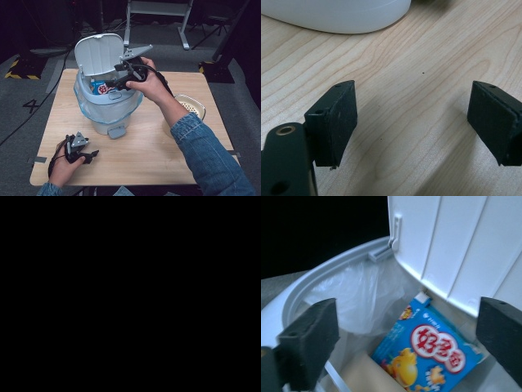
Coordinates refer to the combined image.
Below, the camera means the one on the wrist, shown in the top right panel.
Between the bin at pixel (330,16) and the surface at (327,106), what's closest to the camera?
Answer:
The surface at (327,106) is closer.
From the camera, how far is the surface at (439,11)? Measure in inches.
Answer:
Maybe 6 in.
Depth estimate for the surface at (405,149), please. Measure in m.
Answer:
The camera is 0.10 m from the surface at (405,149).
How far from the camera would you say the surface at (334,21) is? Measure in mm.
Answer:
122 mm, roughly.
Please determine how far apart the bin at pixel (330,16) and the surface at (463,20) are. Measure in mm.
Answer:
Roughly 100 mm.
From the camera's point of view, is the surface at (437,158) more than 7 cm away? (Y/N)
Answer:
Y
